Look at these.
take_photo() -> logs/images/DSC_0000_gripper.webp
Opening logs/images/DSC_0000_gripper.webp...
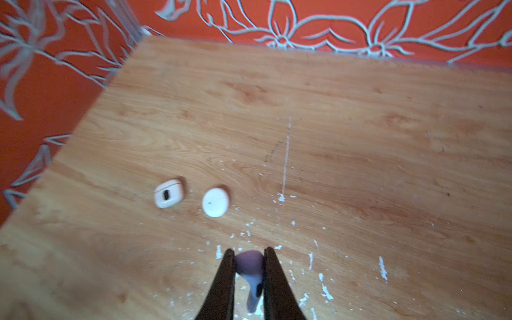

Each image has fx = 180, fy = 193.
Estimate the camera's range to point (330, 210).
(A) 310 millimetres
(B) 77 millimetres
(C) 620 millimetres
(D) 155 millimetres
(A) 310 millimetres

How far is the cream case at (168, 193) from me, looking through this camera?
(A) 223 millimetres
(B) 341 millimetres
(B) 341 millimetres

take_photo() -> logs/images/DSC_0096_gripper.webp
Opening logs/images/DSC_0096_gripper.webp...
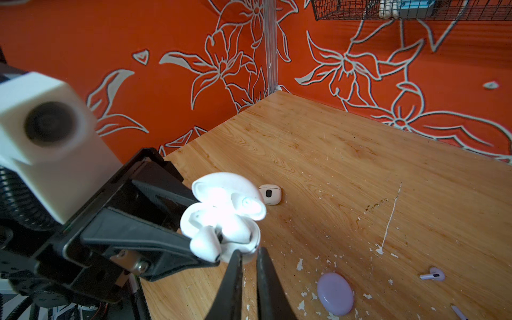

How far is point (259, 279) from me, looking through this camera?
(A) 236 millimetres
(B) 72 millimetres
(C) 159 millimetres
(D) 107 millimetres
(B) 72 millimetres

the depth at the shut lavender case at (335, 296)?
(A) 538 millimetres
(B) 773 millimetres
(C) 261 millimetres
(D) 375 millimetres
(C) 261 millimetres

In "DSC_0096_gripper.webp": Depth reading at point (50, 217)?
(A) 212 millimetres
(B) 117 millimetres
(B) 117 millimetres

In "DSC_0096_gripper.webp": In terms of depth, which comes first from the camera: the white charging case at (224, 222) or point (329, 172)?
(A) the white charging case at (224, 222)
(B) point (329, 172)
(A) the white charging case at (224, 222)

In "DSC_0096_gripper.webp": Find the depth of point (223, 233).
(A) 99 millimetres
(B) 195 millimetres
(A) 99 millimetres

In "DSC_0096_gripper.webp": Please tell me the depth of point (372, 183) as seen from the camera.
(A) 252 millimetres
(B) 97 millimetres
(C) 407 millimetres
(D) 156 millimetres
(C) 407 millimetres

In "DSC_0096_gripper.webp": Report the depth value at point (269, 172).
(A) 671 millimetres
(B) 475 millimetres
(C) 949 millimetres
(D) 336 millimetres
(B) 475 millimetres

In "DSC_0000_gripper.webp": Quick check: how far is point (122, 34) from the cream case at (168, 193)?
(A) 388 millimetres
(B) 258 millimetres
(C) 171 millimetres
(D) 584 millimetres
(D) 584 millimetres

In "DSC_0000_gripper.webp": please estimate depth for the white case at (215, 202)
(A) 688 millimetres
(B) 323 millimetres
(B) 323 millimetres

